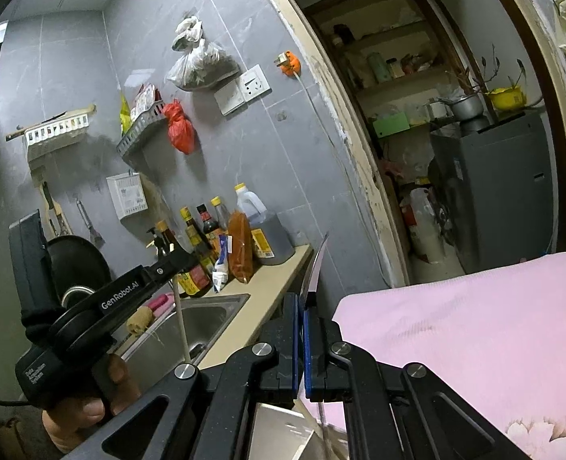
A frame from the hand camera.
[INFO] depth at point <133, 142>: 73.5 cm
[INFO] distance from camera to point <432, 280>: 132.8 cm
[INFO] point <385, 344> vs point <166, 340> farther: point <166, 340>
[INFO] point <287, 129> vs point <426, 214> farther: point <426, 214>
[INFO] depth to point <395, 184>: 150.3 cm
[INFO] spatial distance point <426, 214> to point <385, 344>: 134.6 cm
